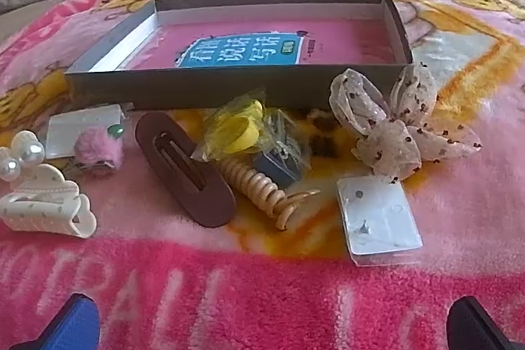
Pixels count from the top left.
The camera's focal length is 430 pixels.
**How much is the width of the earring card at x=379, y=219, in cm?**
4.1 cm.

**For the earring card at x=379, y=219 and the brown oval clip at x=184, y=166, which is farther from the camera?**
The brown oval clip.

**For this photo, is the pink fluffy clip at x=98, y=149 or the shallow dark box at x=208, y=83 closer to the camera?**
The pink fluffy clip.

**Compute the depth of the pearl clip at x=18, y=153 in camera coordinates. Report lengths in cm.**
29.6 cm.

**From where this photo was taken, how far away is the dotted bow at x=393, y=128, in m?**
0.256 m.

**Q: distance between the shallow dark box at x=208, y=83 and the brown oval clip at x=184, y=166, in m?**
0.086 m.

